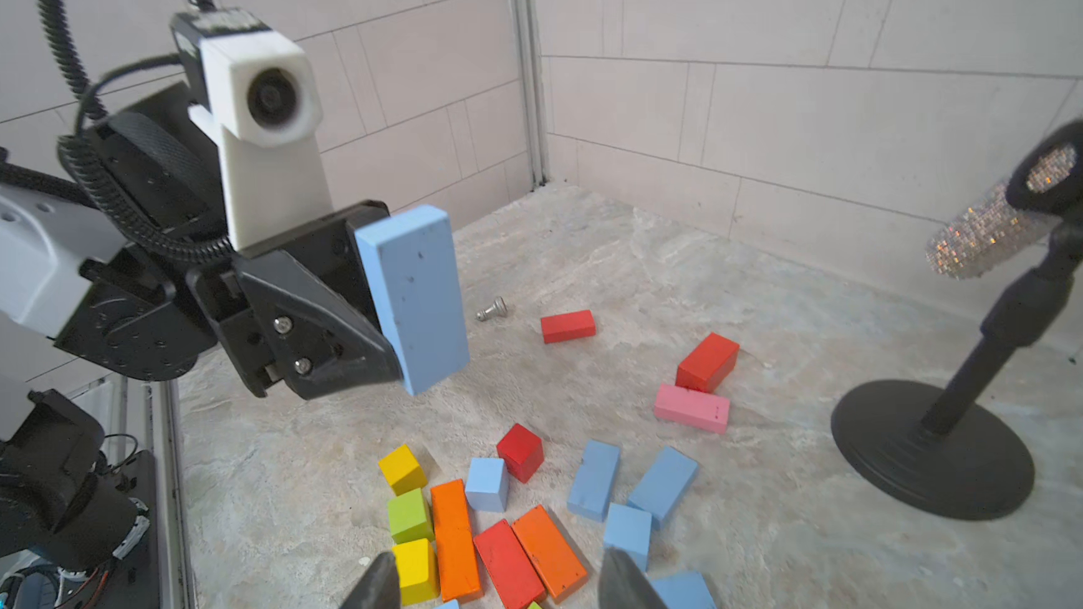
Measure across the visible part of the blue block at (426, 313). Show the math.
Physical size ~ 6.2 cm
Edge pixels: (397, 215), (445, 377)
Apparent size = sqrt((445 - 397)**2 + (377 - 215)**2) = 169 px
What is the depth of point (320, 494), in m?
0.410
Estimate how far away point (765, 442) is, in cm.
36.2
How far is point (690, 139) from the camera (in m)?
0.565
